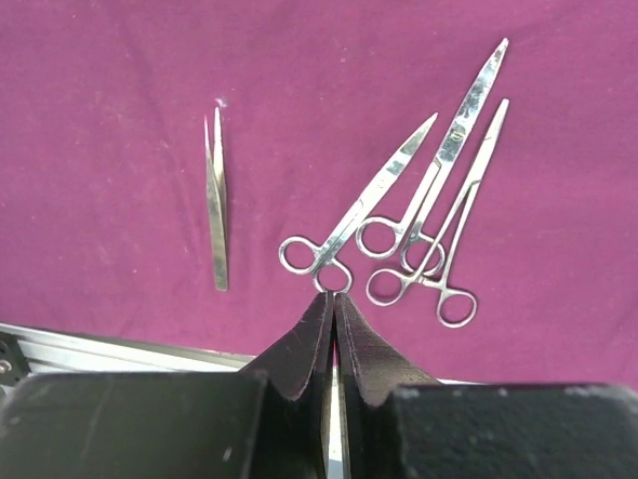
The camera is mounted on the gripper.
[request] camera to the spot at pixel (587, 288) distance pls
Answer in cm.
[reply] 19.9 cm
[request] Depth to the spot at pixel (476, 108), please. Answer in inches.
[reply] 7.0 in
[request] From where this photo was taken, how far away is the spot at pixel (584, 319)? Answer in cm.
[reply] 20.6 cm
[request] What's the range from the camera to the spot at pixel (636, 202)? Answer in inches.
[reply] 6.9 in
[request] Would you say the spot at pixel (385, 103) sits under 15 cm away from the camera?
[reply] no
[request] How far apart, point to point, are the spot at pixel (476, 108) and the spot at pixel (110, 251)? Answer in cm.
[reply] 23.5 cm
